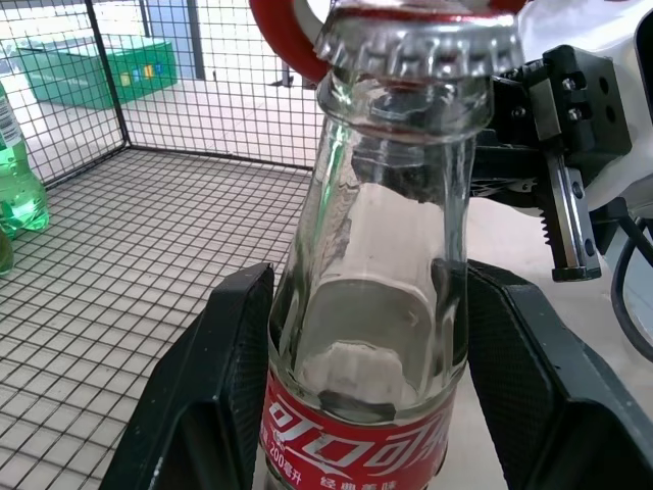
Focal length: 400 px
Of pixel 245,162 and pixel 53,244, nearest the camera position is pixel 53,244.
Measured from the camera, the closer of pixel 30,396 and pixel 559,343 is pixel 559,343.
Pixel 611,113 lies at roughly 5.1 inches from the camera.
Looking through the camera, pixel 621,287 is about 9.8 inches away.
Measured from the camera, pixel 248,179 is 15.9 inches away.
From pixel 245,162 to pixel 30,396 it is 11.6 inches.
The vector from pixel 53,244 to pixel 559,343 has a length of 13.3 inches.
